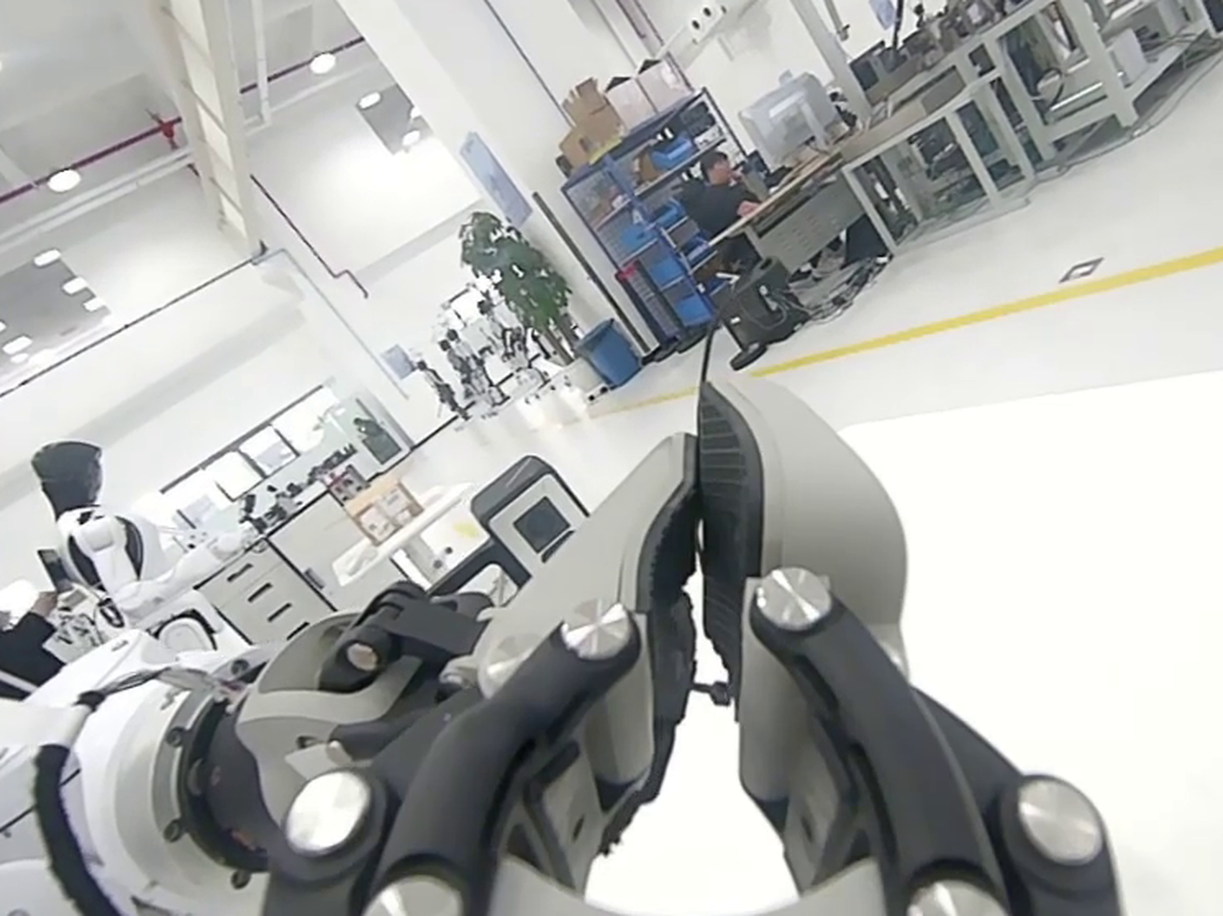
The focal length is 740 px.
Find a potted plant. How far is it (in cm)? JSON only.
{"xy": [499, 253], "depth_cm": 551.0}
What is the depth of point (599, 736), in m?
0.084
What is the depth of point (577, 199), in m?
4.693
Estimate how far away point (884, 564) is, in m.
0.103
